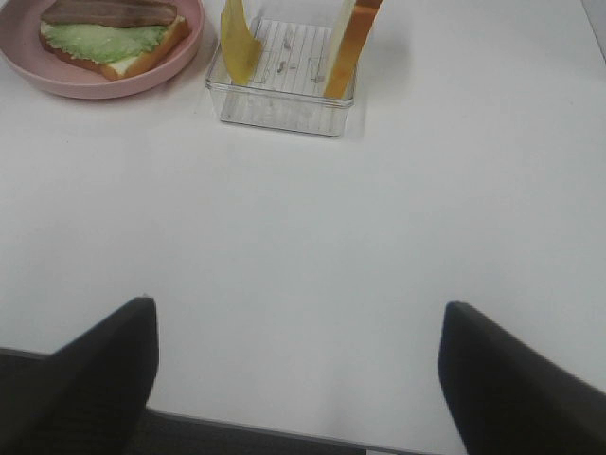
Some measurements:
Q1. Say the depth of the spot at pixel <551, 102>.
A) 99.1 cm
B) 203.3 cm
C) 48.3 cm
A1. C

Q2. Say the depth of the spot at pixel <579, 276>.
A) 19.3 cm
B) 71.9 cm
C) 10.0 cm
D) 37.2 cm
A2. D

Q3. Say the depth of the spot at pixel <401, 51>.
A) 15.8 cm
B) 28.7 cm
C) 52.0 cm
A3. C

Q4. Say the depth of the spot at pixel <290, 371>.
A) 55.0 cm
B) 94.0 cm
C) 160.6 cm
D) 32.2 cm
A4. D

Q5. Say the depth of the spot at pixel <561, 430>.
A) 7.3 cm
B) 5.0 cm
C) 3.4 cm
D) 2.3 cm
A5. A

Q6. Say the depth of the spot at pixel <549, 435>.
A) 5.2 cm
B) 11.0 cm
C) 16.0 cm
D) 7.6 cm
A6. D

